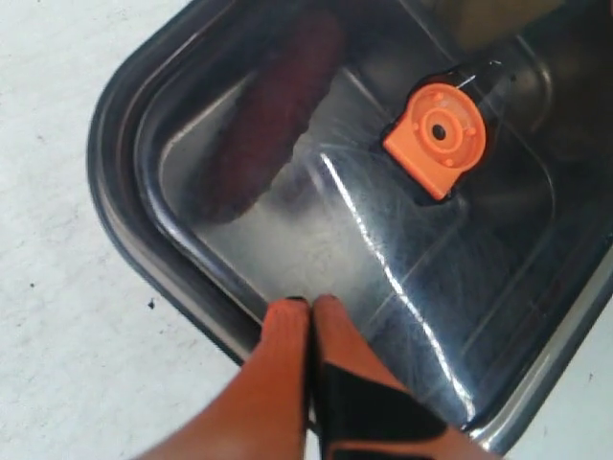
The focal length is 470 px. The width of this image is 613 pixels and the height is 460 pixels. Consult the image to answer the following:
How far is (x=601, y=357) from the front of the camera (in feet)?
0.797

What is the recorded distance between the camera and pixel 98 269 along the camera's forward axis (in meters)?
0.174

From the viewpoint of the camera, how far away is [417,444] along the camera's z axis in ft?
0.200

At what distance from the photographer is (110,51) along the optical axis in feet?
0.595

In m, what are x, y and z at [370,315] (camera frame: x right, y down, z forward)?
(0.028, 0.046, 0.201)

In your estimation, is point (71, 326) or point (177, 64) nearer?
point (177, 64)

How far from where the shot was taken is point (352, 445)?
0.061 meters

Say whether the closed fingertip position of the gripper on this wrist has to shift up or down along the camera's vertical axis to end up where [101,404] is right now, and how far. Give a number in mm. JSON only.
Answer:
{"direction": "down", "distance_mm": 38}

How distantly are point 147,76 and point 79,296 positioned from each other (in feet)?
0.297

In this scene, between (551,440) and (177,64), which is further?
(551,440)

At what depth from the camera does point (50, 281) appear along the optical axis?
169mm

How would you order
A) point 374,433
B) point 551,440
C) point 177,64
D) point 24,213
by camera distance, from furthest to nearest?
point 551,440
point 24,213
point 177,64
point 374,433

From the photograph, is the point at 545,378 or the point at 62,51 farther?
the point at 62,51

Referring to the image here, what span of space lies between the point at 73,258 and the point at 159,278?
0.073m

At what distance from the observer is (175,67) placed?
5.14 inches

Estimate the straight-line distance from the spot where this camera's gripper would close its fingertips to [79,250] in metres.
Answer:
0.100

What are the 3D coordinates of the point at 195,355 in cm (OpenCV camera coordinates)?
(-4.2, 5.6, 18.2)

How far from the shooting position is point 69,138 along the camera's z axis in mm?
175

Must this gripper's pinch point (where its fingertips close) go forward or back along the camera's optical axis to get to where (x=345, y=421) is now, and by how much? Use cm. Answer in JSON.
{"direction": "back", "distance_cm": 5.3}

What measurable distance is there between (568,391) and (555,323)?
10.4cm

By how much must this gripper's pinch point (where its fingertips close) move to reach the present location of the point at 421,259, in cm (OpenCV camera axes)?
(5.0, -0.9, 9.1)

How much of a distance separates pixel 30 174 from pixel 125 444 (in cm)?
10.2

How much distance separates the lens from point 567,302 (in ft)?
0.531

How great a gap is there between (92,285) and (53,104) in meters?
0.067

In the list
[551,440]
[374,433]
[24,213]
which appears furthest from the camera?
[551,440]

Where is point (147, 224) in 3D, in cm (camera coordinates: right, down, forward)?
(-4.0, 0.4, 11.9)
